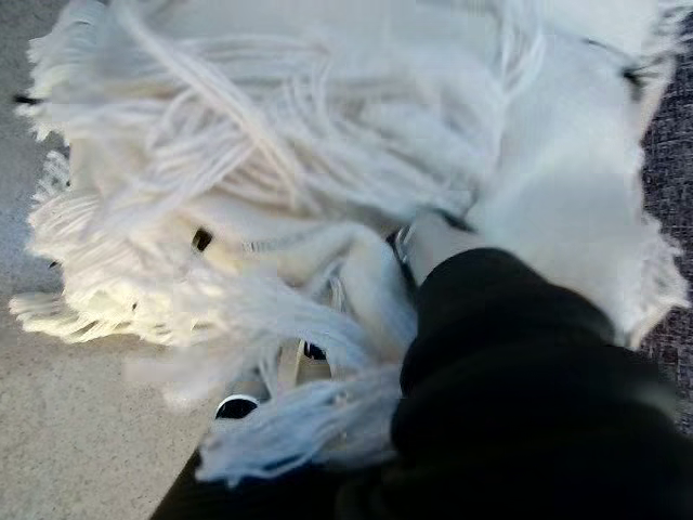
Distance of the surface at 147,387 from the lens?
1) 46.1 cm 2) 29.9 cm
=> 2)
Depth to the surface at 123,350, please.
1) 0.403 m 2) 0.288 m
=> 2)
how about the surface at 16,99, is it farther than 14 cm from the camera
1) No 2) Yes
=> 2)
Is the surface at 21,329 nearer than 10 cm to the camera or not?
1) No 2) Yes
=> 1)
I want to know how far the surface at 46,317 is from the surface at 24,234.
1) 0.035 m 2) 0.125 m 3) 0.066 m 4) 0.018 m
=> 3)
